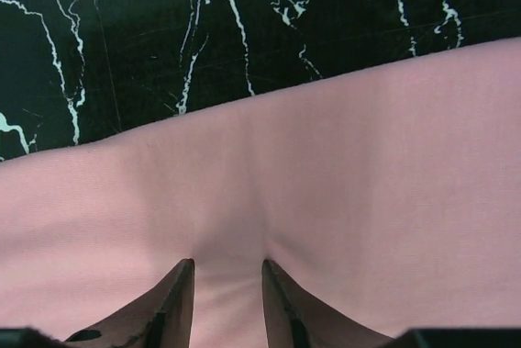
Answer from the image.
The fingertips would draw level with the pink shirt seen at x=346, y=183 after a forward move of 1.7 centimetres.
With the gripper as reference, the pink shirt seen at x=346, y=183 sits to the right.
